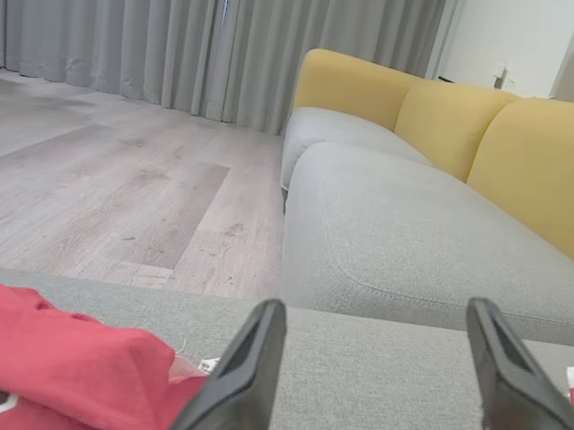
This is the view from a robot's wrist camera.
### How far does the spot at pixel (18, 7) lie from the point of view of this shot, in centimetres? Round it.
337 cm

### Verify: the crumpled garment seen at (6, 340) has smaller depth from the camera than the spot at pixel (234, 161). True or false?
true

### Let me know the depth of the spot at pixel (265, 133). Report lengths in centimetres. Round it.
350 cm

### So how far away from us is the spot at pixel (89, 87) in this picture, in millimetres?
3524 mm

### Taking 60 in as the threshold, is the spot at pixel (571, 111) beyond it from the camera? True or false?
false

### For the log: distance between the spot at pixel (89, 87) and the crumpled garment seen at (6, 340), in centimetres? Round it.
366 cm

